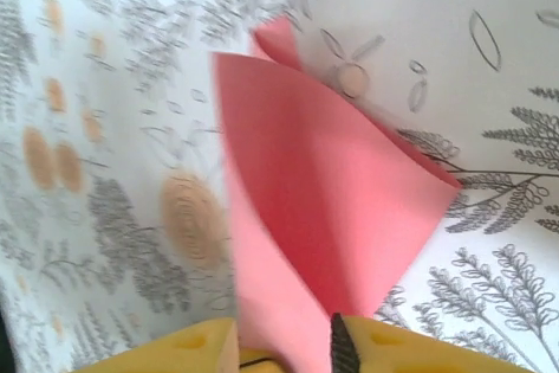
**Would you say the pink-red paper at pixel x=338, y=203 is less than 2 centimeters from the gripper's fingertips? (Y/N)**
N

